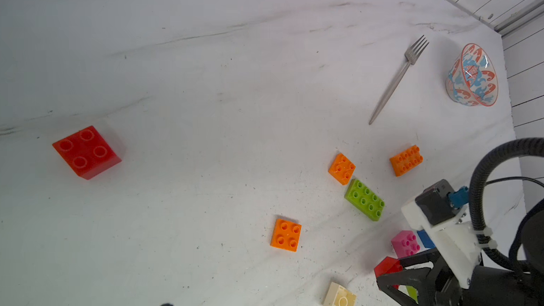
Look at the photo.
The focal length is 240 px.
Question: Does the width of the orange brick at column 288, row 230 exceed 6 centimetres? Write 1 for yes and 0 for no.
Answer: 0

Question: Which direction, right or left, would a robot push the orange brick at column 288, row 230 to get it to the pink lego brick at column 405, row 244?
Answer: right

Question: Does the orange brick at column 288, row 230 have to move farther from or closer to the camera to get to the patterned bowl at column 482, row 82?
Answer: farther

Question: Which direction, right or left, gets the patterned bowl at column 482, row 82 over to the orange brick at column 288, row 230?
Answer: left

